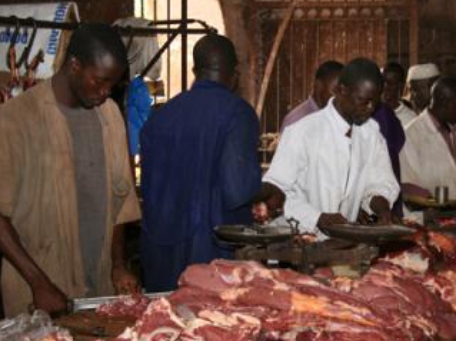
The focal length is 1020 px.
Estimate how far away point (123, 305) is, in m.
4.289
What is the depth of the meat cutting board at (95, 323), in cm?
411.7
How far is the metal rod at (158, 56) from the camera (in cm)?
749.6
